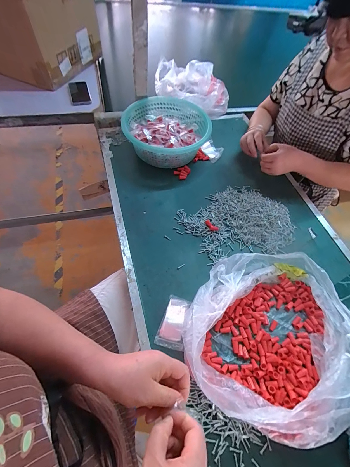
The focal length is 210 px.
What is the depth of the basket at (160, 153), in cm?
71.1
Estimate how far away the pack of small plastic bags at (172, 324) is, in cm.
45.1
